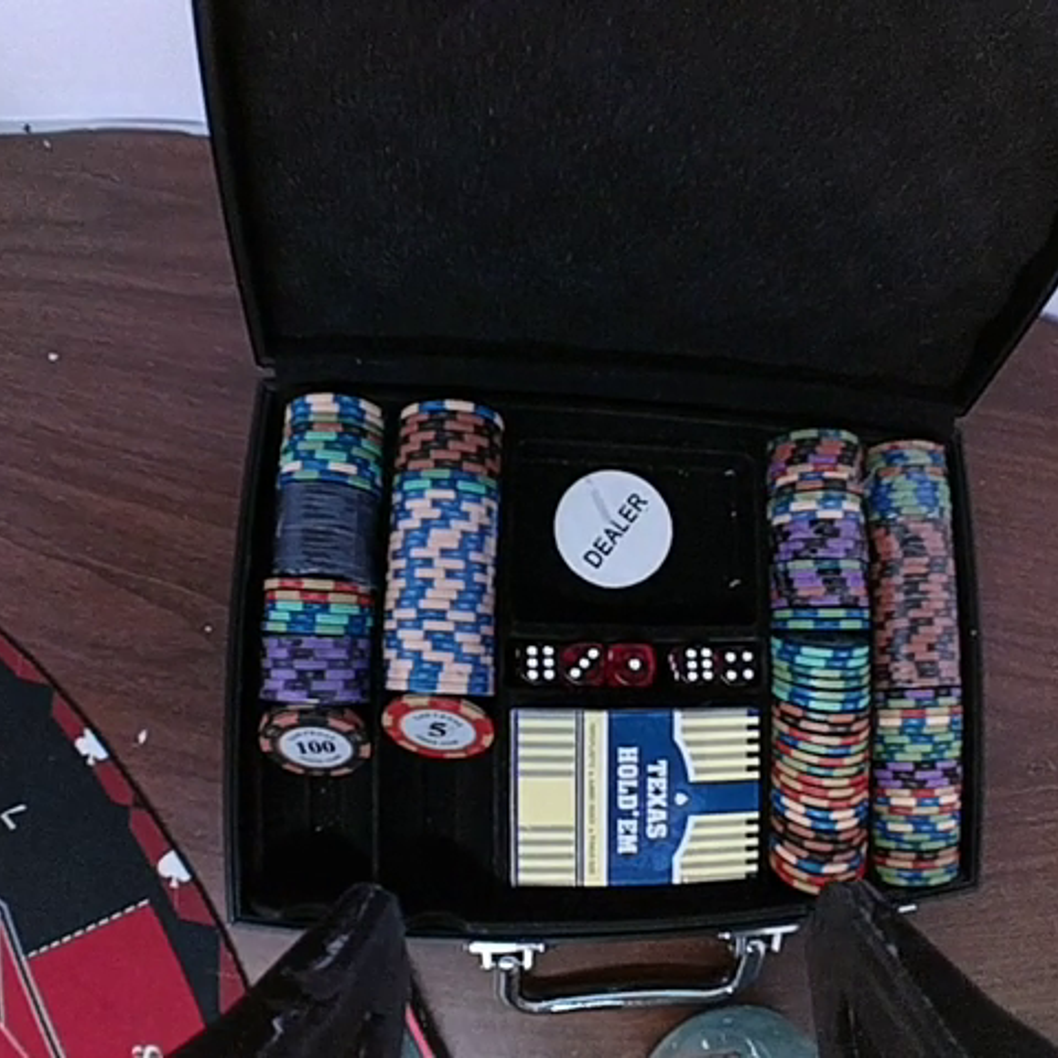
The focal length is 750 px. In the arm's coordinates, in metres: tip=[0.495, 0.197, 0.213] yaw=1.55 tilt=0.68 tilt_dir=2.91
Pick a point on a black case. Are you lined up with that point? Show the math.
Black case: at (677, 232)
Going straight down, the gripper lands at: (528, 799)
Gap right in the image ≈ 0.043 m
Gap up in the image ≈ 0.183 m
Image right, in the arm's axes = (cos(yaw), sin(yaw)) = (cos(1.55), sin(1.55)) = (0.021, 1.000)
Image up, in the arm's axes = (-sin(yaw), cos(yaw)) = (-1.000, 0.021)
Move = gap right × image right + gap up × image up = 0.043 × (0.021, 1.000) + 0.183 × (-1.000, 0.021) = (-0.182, 0.047) m
Target = tip + move = (0.495, 0.197) + (-0.182, 0.047) = (0.313, 0.244) m
Distance to move = √((-0.182)² + 0.047²) = 0.188 m
Lined up (within 0.02 m)? 0.188 ≥ 0.02, so no
